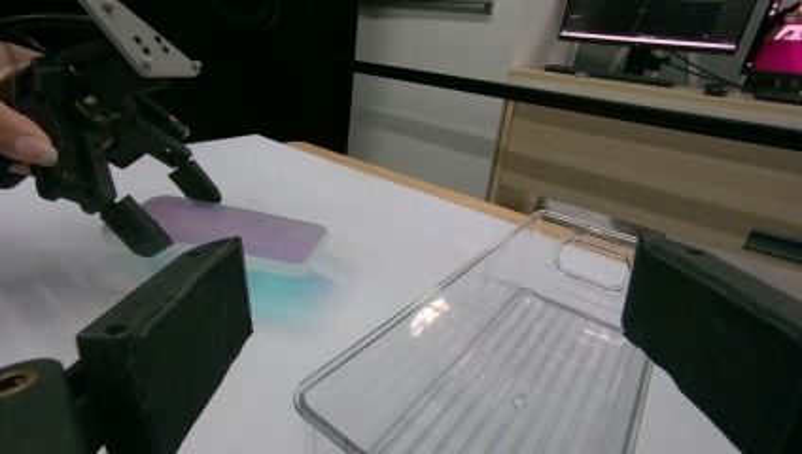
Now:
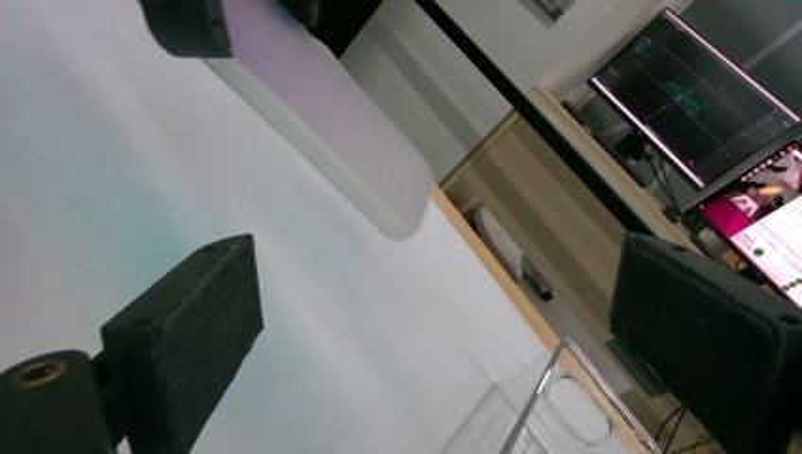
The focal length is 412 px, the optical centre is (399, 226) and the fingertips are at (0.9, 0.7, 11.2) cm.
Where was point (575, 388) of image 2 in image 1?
[584, 251]
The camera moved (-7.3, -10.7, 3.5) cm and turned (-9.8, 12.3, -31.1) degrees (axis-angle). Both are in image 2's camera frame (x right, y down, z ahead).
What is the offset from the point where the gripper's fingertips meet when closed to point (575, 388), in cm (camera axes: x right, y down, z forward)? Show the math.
Same point in image 1: (584, 251)
Lens distortion: small
Without the rotation = (584, 251) rotated by (9.8, -12.3, 31.1) degrees = (470, 247)
Shift in y = 247 − 388 = -141 px
Pixels from centre = 247 − 226 = 21 px
Depth = (focal length × move down − pixels from centre × move ahead) ÷ shift = (412 × (-10.7) − 21 × 3.5) ÷ (-141) = (-4408.4 − 73.5) ÷ (-141) = -4481.9 ÷ (-141) = 31.8 cm
Right of the camera ≈ 13.7 cm
Down from the camera ≈ 12.6 cm
From the fingertips = (right, down, depth) − fingertips = (13.7, 12.6, 31.8) − (0.9, 0.7, 11.2) = (12.8, 11.9, 20.6) cm
Would closing now pinch that exact spot? no
